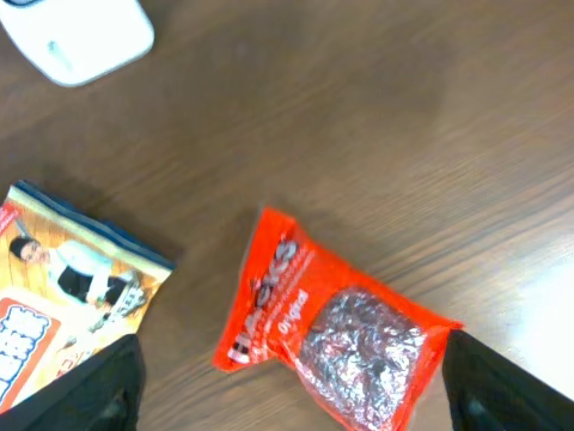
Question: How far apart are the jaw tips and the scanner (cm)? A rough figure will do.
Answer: 30 centimetres.

